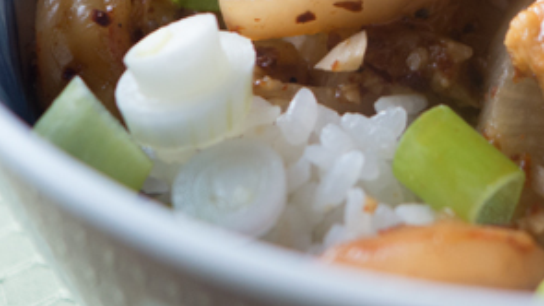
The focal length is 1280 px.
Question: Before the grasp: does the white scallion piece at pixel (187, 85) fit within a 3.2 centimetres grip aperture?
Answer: Yes.

